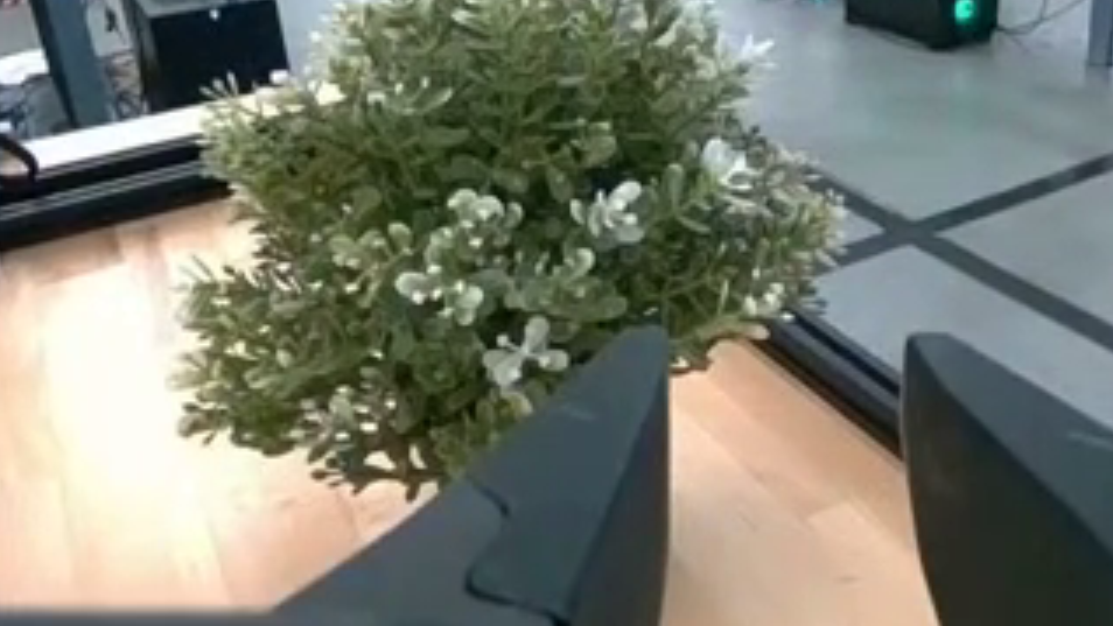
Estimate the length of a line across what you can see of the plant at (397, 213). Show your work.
True span ~ 17.5 cm
Opposite edges: (185, 308), (757, 53)
Span in the image = sqrt((757 - 185)**2 + (308 - 53)**2) = 626 px
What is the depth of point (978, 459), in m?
0.086
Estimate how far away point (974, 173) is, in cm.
275.8
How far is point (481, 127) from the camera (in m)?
0.288
